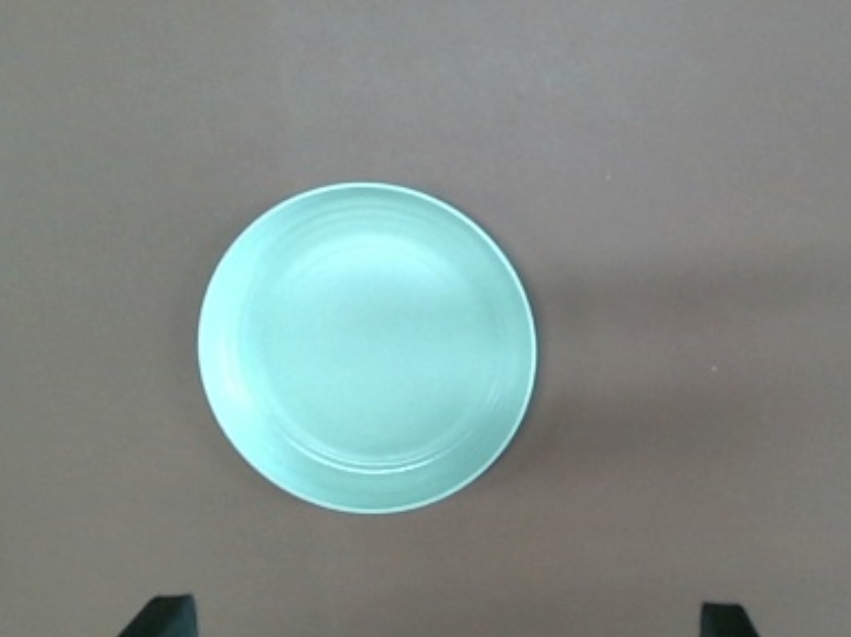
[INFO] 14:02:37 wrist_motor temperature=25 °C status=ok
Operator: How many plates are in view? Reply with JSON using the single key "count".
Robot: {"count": 1}
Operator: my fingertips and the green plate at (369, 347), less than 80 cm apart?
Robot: Yes
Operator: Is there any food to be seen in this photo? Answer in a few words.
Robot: No, there isn't any.
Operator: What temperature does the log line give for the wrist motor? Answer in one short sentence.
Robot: The log gives the wrist motor's temperature as 25 °C.
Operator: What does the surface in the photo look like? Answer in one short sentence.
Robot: It is a plain, flat, brownish-grey surface.
